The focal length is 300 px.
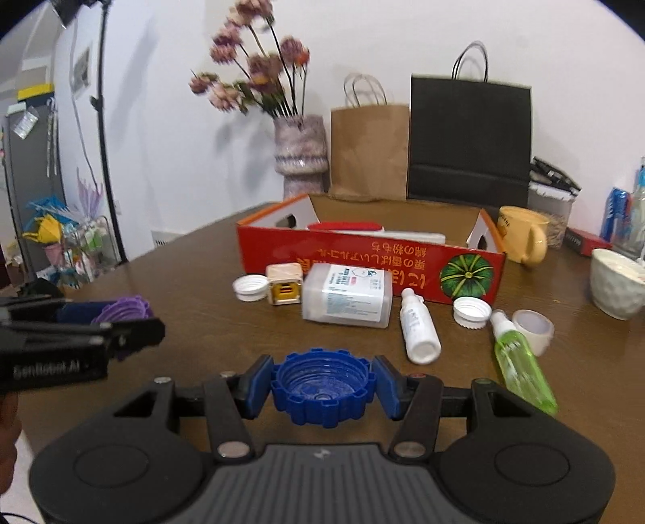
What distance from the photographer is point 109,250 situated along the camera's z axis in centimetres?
157.3

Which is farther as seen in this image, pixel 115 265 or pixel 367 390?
pixel 115 265

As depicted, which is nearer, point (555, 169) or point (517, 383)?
point (517, 383)

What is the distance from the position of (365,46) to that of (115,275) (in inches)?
29.75

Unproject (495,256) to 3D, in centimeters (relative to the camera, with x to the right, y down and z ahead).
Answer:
(17.9, -3.5, 27.4)

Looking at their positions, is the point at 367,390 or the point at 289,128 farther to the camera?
the point at 289,128

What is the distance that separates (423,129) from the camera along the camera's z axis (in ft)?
1.706

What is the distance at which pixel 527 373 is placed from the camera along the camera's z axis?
0.587 ft

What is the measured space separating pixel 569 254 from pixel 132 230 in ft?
6.013

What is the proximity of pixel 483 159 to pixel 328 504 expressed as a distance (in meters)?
0.615

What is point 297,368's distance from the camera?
133 millimetres

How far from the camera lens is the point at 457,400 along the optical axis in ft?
0.282

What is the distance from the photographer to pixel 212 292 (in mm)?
370

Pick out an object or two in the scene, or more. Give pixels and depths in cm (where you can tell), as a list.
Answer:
- cream square jar [284,284]: 32.7 cm
- green spray bottle [522,362]: 19.0 cm
- tape roll [531,324]: 24.6 cm
- small white bottle [419,329]: 24.4 cm
- clear white container [348,296]
- blue toothed cap [322,387]: 12.8 cm

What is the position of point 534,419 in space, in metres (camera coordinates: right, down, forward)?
(0.054, 0.033, 0.057)

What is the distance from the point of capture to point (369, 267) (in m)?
0.337

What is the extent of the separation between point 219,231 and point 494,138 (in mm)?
596

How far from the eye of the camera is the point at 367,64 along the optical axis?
1.903ft
